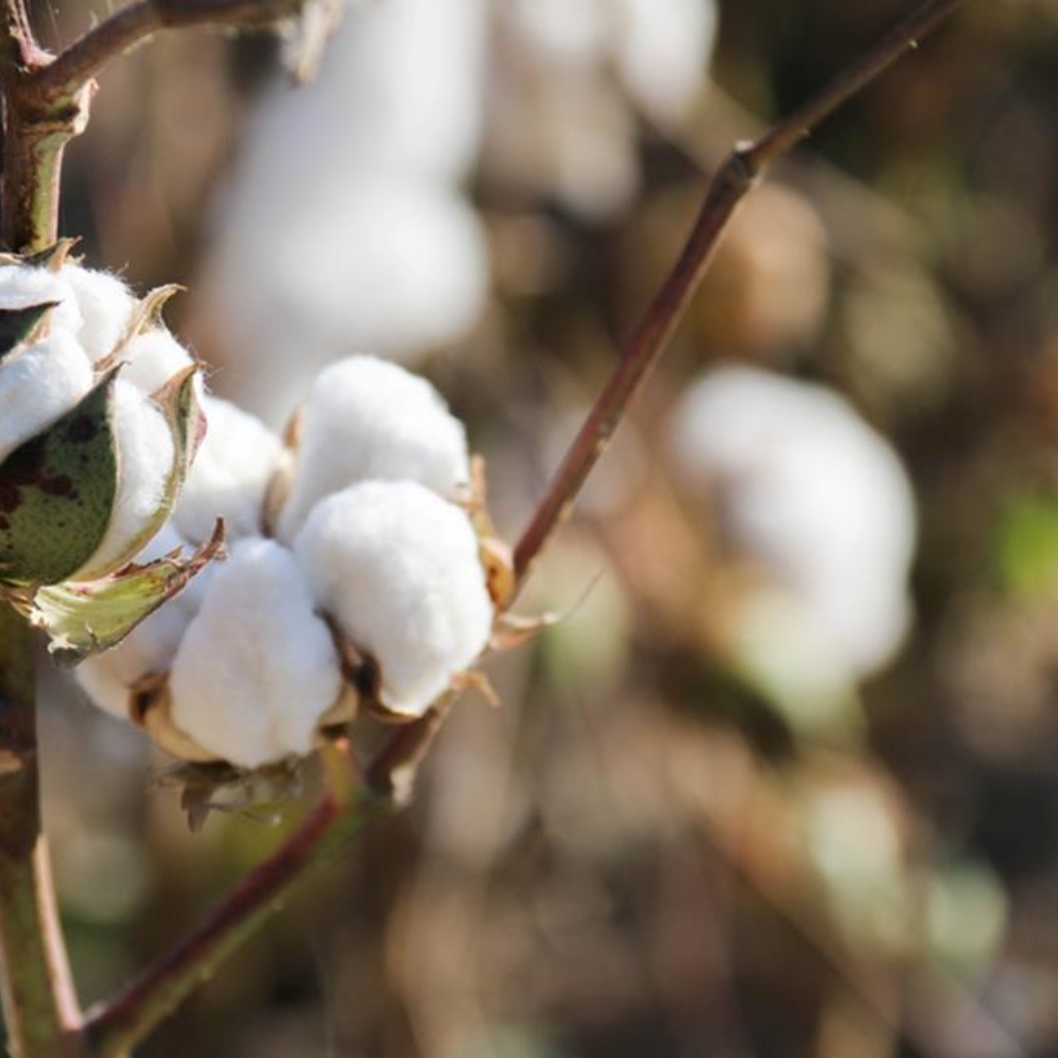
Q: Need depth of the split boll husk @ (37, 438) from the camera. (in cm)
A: The distance from the camera to the split boll husk @ (37, 438) is 38.7 cm.
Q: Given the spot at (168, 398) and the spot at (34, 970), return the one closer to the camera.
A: Weighing the spot at (168, 398) against the spot at (34, 970) for camera distance, the nearer is the spot at (168, 398).
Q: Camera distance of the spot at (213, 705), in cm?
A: The range from the camera to the spot at (213, 705) is 44.0 cm.
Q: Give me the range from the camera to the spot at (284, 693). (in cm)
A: The z-distance from the camera to the spot at (284, 693) is 43.9 cm.
